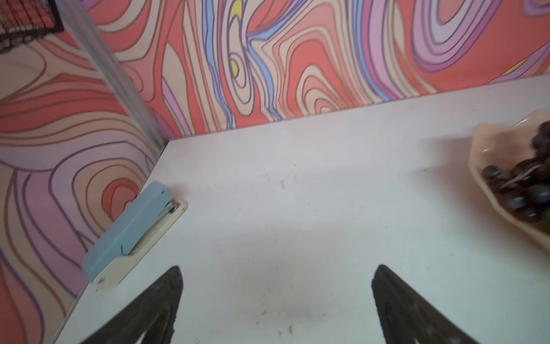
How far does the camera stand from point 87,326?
0.252m

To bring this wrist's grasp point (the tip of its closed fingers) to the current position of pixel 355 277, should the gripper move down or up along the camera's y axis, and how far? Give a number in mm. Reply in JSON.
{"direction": "down", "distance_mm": 73}

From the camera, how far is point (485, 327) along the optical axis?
187 mm

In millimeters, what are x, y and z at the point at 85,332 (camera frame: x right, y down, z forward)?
(-244, 196, 246)

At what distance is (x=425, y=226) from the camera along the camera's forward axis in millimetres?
260

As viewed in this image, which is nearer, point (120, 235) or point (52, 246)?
point (120, 235)

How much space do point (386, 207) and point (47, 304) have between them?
0.530 meters

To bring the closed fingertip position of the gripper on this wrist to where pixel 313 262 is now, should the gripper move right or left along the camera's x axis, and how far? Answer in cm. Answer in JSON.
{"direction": "right", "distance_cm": 5.1}

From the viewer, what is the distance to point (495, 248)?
228 mm

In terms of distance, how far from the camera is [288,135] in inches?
18.29

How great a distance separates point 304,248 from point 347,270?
60 millimetres

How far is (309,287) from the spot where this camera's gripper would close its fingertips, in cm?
17.1

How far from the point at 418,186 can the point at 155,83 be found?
601mm

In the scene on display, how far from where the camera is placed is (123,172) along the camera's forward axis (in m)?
0.450

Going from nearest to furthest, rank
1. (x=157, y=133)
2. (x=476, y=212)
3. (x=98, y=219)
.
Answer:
1. (x=476, y=212)
2. (x=98, y=219)
3. (x=157, y=133)

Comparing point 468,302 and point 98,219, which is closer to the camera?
point 468,302

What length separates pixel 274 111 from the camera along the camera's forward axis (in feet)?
1.760

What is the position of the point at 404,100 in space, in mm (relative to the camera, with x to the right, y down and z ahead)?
(325, -162, 482)

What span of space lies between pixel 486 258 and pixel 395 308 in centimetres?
24.9

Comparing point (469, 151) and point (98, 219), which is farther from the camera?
point (98, 219)

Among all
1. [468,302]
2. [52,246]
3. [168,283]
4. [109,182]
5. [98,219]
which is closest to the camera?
[168,283]

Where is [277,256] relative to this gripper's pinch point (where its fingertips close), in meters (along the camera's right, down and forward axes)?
(0.003, 0.064, 0.175)

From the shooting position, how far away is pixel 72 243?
33.3 cm

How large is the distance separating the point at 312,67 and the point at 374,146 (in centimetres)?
23.6

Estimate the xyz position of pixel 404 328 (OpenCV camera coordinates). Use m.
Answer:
(0.050, 0.057, 0.074)

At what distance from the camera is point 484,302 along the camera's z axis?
0.198m

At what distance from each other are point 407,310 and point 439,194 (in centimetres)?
29.6
